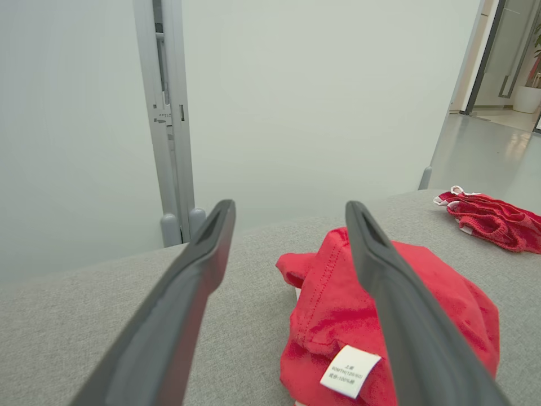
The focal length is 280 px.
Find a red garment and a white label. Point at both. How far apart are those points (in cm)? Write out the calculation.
Red garment: at (520, 230), depth ≈ 40.0 cm
White label: at (353, 364), depth ≈ 16.5 cm
Offset across the image ≈ 31.7 cm
Depth offset = 40.0 − 16.5 = 23.5 cm
Total distance = √(offset across the image² + depth offset²) = √(31.7² + 23.5²) = 39.5 cm
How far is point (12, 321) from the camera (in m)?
0.250
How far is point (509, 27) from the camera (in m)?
3.630
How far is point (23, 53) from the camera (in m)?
0.431
